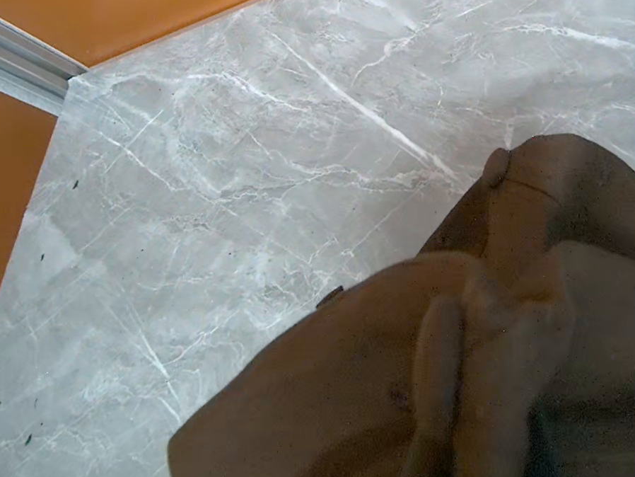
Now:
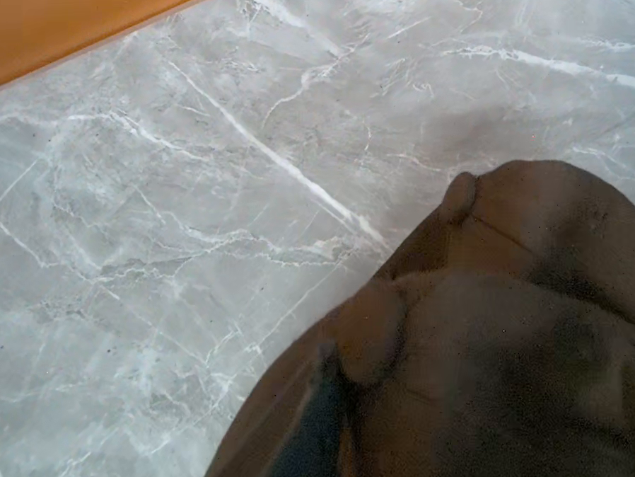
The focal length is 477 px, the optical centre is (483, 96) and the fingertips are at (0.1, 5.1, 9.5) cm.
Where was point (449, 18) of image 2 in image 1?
[509, 1]
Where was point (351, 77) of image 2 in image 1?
[425, 47]
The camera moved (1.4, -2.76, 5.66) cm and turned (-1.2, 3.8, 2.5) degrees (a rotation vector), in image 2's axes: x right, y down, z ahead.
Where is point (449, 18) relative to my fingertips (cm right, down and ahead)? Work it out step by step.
In image 1: (509, 1)
Lens distortion: small, but non-square pixels can throw off triangulation
Depth by eye ≈ 29.1 cm
Right of the camera ≈ -2.1 cm
Down from the camera ≈ -4.4 cm
Offset = (right, down, depth) - fingertips = (-2.1, -4.4, 29.1) - (0.1, 5.1, 9.5) = (-2.2, -9.5, 19.6) cm
Is that point where the fingertips would close? no
